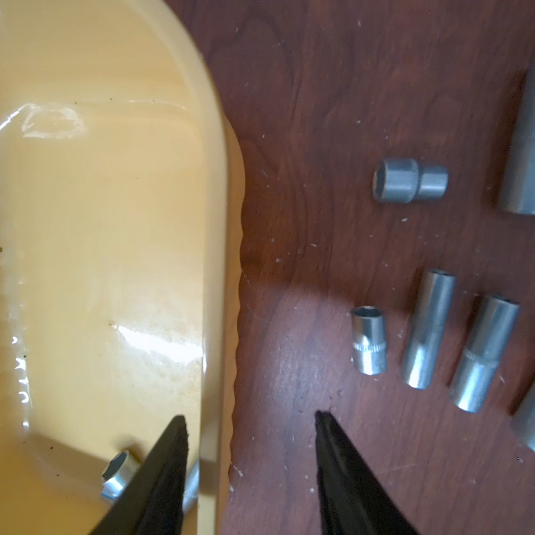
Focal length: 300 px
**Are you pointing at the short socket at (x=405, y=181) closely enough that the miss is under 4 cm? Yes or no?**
No.

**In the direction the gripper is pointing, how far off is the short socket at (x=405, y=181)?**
That'd be 2 in.

